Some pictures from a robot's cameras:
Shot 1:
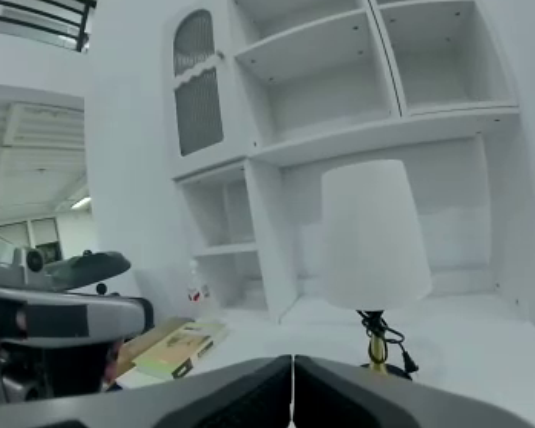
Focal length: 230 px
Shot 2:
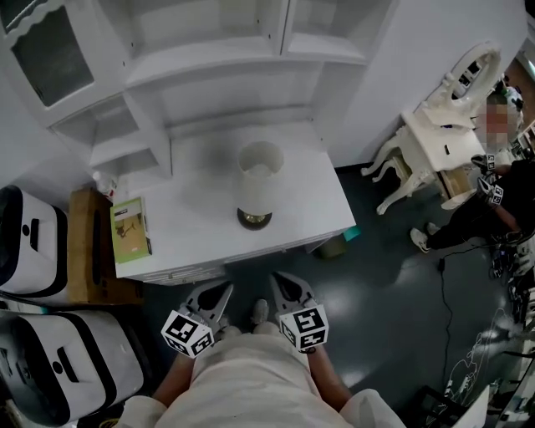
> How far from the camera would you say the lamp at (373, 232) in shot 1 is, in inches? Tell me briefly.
Roughly 9.8 inches from the viewpoint.
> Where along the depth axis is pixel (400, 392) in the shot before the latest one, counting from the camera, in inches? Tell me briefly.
2.2 inches or so.
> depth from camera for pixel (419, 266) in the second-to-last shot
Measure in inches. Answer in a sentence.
That's 9.4 inches.
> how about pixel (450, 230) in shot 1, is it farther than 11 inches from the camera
Yep
